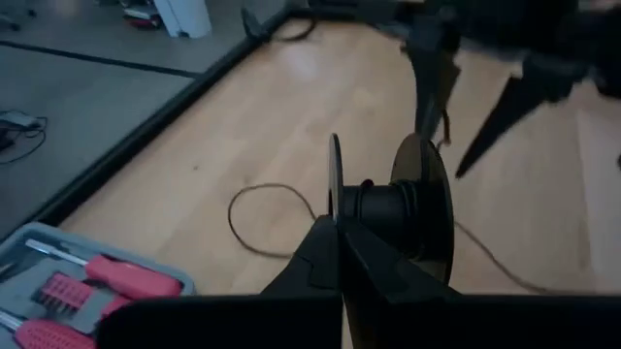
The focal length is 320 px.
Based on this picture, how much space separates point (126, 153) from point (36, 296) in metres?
0.18

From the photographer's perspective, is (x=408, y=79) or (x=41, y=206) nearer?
(x=41, y=206)

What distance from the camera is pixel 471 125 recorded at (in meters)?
0.37

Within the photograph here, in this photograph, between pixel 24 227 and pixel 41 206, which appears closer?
pixel 24 227

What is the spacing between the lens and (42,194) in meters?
1.49

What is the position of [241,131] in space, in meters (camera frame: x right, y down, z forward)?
(-0.093, -0.059, 0.408)

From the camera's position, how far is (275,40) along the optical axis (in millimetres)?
572

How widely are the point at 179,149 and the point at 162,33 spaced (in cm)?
279.1

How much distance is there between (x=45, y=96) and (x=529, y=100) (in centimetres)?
282.3

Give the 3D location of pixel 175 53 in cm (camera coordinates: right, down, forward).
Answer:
(-104.4, -93.8, 237.3)

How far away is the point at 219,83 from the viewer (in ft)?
1.62

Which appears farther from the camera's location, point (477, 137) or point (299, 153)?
point (299, 153)

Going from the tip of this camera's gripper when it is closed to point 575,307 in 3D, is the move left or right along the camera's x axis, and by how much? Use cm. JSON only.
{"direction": "right", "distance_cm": 2.0}

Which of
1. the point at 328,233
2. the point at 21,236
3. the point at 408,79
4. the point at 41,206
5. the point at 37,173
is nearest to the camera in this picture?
the point at 328,233

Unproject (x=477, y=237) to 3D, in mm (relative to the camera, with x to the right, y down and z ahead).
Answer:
(145, 53, 274)

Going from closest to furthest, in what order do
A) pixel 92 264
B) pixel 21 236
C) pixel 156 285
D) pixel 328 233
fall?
pixel 328 233
pixel 156 285
pixel 92 264
pixel 21 236

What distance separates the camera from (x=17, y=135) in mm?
1852

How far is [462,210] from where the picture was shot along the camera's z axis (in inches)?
11.54

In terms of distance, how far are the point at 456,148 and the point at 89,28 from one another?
3.68m

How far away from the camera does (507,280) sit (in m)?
0.25

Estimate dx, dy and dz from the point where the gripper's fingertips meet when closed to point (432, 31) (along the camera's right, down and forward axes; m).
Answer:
(0.067, -0.113, 0.092)

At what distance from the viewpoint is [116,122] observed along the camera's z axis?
1828 mm

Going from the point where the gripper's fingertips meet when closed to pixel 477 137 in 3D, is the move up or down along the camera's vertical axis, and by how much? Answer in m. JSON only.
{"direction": "up", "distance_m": 0.045}

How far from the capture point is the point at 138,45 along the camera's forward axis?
2.56 meters

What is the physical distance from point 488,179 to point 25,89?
118.60 inches

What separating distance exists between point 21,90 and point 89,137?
1.02 meters

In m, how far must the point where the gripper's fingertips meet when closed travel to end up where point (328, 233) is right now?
0.02
